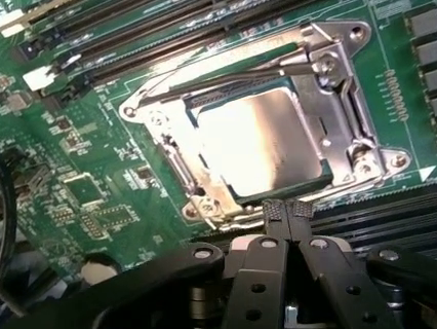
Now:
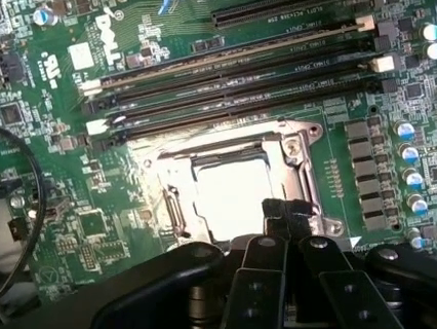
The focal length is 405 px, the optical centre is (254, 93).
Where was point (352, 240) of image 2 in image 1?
[422, 171]
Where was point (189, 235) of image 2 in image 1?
[203, 193]
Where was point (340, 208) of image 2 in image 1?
[403, 134]
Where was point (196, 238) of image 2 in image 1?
[213, 196]
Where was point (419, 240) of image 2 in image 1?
out of view
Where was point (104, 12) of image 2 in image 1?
out of view
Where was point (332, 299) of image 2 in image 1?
on the gripper
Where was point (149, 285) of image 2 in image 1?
on the gripper
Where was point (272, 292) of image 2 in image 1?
on the gripper
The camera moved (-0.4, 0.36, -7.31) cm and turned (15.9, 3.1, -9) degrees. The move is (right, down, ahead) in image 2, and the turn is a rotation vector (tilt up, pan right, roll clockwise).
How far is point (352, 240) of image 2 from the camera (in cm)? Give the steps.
In image 1: (422, 171)
Lens distortion: small
With the camera's turn undone = (422, 171) rotated by (-15.9, -3.1, 9) degrees = (389, 321)
Shift in y = 321 - 240 = 81 px
Pixels from centre = 321 - 93 = 228 px
Depth = (focal length * move down - pixels from centre * move ahead) / shift = (405 * 0.36 - 228 * (-7.31)) / 81 = (145.8 - (-1666.68)) / 81 = 1812.48 / 81 = 22.4 cm
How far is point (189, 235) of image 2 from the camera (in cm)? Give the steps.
In image 1: (203, 193)
Lens distortion: small
With the camera's turn undone = (203, 193) rotated by (-15.9, -3.1, 9) degrees = (147, 313)
Shift in y = 313 - 235 = 78 px
Pixels from centre = 313 - 93 = 220 px
Depth = (focal length * move down - pixels from centre * move ahead) / shift = (405 * 0.36 - 220 * (-7.31)) / 78 = (145.8 - (-1608.2)) / 78 = 1754 / 78 = 22.5 cm
